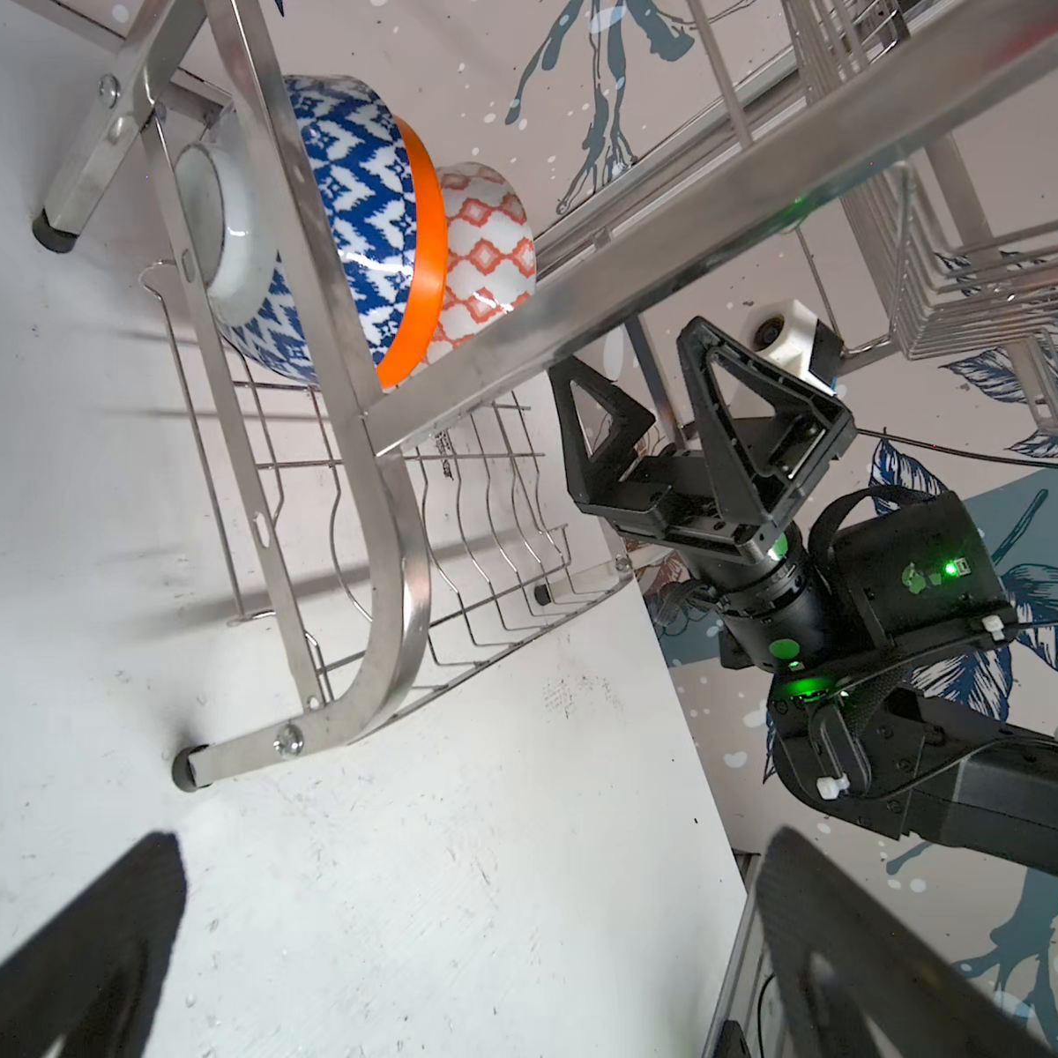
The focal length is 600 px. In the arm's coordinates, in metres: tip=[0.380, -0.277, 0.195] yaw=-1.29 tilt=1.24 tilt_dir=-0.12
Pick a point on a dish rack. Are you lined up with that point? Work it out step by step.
Dish rack: at (815, 145)
Where the gripper would land if lowered vertically: (36, 907)
Gap right in the picture ≈ -0.006 m, ignoring height (the point only appears right of the landing spot because of the viewpoint)
Gap up in the picture ≈ 0.091 m
Picture right, in the arm's axes = (cos(yaw), sin(yaw)) = (cos(-1.29), sin(-1.29)) = (0.277, -0.961)
Picture up, in the arm's axes = (-sin(yaw), cos(yaw)) = (0.961, 0.277)
Move = gap right × picture right + gap up × picture up = -0.006 × (0.277, -0.961) + 0.091 × (0.961, 0.277) = (0.086, 0.031) m
Goal = tip + move = (0.380, -0.277) + (0.086, 0.031) = (0.466, -0.246) m
Length of the move = √(0.086² + 0.031²) = 0.091 m
Lined up (within 0.02 m)? 0.091 ≥ 0.02, so no
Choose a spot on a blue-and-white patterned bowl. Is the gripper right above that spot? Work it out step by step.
Blue-and-white patterned bowl: at (350, 130)
Where the gripper would land if lowered vertically: (36, 907)
Gap right in the picture ≈ -0.031 m, ignoring height (the point only appears right of the landing spot because of the viewpoint)
Gap up in the picture ≈ 0.207 m
Picture right, in the arm's axes = (cos(yaw), sin(yaw)) = (cos(-1.29), sin(-1.29)) = (0.277, -0.961)
Picture up, in the arm's axes = (-sin(yaw), cos(yaw)) = (0.961, 0.277)
Move = gap right × picture right + gap up × picture up = -0.031 × (0.277, -0.961) + 0.207 × (0.961, 0.277) = (0.190, 0.087) m
Goal = tip + move = (0.380, -0.277) + (0.190, 0.087) = (0.570, -0.190) m
Length of the move = √(0.190² + 0.087²) = 0.209 m
Lined up (within 0.02 m)? 0.209 ≥ 0.02, so no
